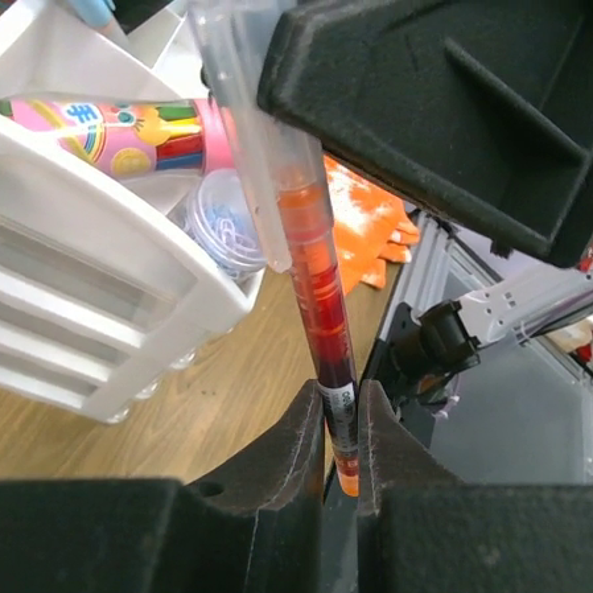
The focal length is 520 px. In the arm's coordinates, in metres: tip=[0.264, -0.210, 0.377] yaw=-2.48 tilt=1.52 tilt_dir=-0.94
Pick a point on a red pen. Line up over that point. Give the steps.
Red pen: at (317, 284)
Where the gripper would land: (56, 576)
Offset right in the image ≈ -0.036 m (measured parallel to the ground, though from here the point appears right of the landing spot)
Offset up in the image ≈ -0.007 m (measured parallel to the ground, though from here the point appears above the landing spot)
Image right, in the arm's axes = (cos(yaw), sin(yaw)) = (cos(-2.48), sin(-2.48)) = (-0.789, -0.614)
Image up, in the arm's axes = (-sin(yaw), cos(yaw)) = (0.614, -0.789)
Move = offset right · image right + offset up · image up = -0.036 · (-0.789, -0.614) + (-0.007) · (0.614, -0.789) = (0.024, 0.028) m
Goal = tip + move = (0.264, -0.210) + (0.024, 0.028) = (0.288, -0.182) m
Distance to move = √(0.024² + 0.028²) = 0.037 m
Lined up already (within 0.02 m)? 0.037 ≥ 0.02, so no
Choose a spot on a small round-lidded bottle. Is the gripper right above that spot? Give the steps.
Small round-lidded bottle: at (225, 218)
Where the gripper would land: (56, 576)
Offset right in the image ≈ -0.018 m (measured parallel to the ground, though from here the point appears right of the landing spot)
Offset up in the image ≈ 0.142 m
Image right, in the arm's axes = (cos(yaw), sin(yaw)) = (cos(-2.48), sin(-2.48)) = (-0.789, -0.614)
Image up, in the arm's axes = (-sin(yaw), cos(yaw)) = (0.614, -0.789)
Move = offset right · image right + offset up · image up = -0.018 · (-0.789, -0.614) + 0.142 · (0.614, -0.789) = (0.101, -0.101) m
Goal = tip + move = (0.264, -0.210) + (0.101, -0.101) = (0.365, -0.311) m
Distance to move = √(0.101² + (-0.101)²) = 0.143 m
Lined up (within 0.02 m)? 0.143 ≥ 0.02, so no
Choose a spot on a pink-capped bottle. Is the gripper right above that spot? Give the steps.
Pink-capped bottle: at (112, 126)
Where the gripper would land: (56, 576)
Offset right in the image ≈ -0.085 m (measured parallel to the ground, though from here the point appears right of the landing spot)
Offset up in the image ≈ 0.156 m
Image right, in the arm's axes = (cos(yaw), sin(yaw)) = (cos(-2.48), sin(-2.48)) = (-0.789, -0.614)
Image up, in the arm's axes = (-sin(yaw), cos(yaw)) = (0.614, -0.789)
Move = offset right · image right + offset up · image up = -0.085 · (-0.789, -0.614) + 0.156 · (0.614, -0.789) = (0.163, -0.071) m
Goal = tip + move = (0.264, -0.210) + (0.163, -0.071) = (0.427, -0.281) m
Distance to move = √(0.163² + (-0.071)²) = 0.178 m
Lined up (within 0.02 m)? 0.178 ≥ 0.02, so no
